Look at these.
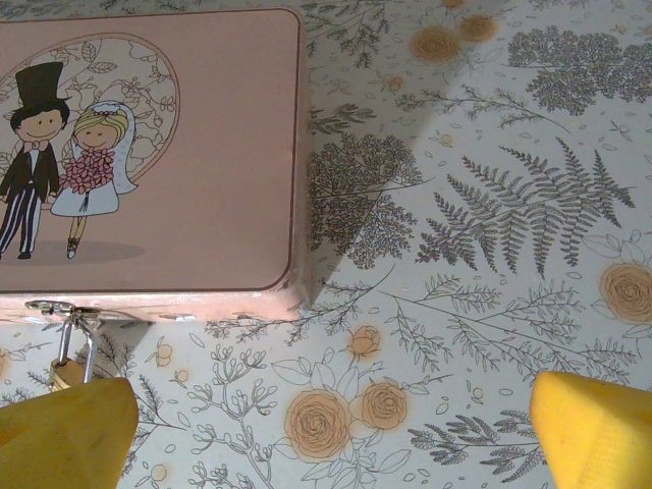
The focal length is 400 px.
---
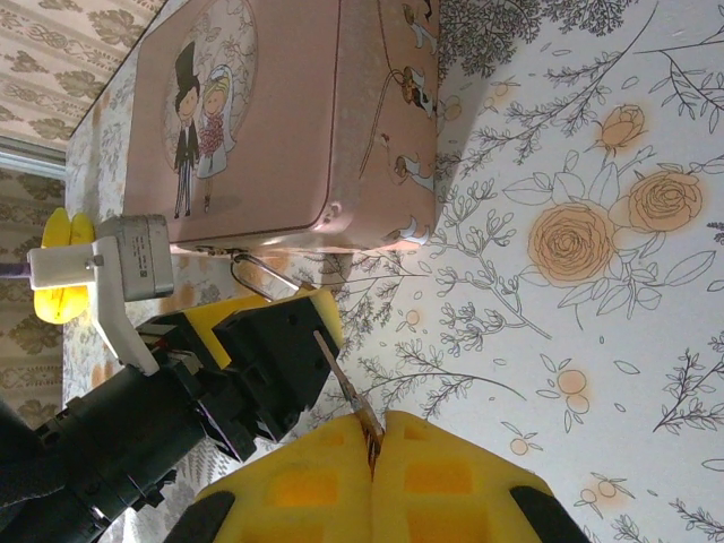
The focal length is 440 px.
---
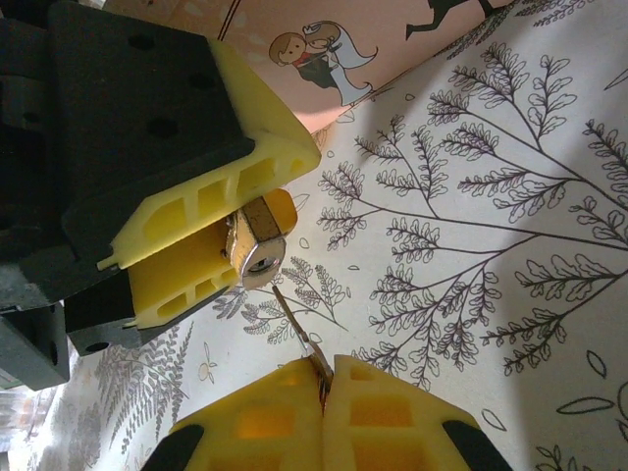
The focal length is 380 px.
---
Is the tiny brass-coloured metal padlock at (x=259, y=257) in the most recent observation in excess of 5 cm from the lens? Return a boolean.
True
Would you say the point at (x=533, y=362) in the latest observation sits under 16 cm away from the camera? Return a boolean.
True
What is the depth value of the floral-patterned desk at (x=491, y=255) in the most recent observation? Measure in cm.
9 cm or so.
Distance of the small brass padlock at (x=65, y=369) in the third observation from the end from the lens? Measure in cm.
I'd estimate 23 cm.
